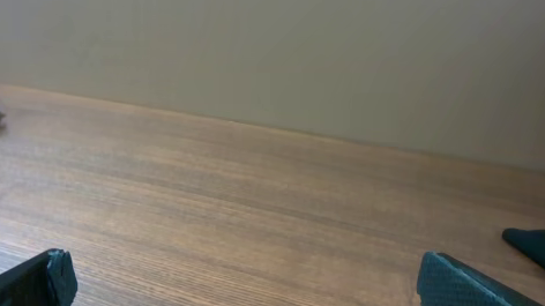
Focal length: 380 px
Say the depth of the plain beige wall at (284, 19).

Approx. 55.3 cm

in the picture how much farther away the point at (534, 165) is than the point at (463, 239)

Approx. 15.3 cm

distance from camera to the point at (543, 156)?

Approx. 57.1 cm

